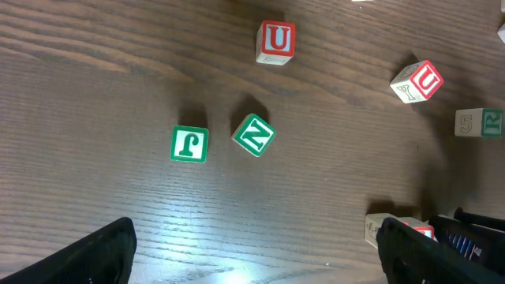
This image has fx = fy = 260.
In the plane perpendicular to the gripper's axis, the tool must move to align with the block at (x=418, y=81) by 0.16m right and 0.01m up.
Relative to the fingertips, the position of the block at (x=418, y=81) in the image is higher.
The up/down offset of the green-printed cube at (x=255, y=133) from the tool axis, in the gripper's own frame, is 0.02m down.
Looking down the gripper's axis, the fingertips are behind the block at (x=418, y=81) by 0.19m.
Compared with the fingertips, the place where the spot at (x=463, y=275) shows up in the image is lower.
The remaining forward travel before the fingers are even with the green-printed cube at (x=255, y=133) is 0.14m.
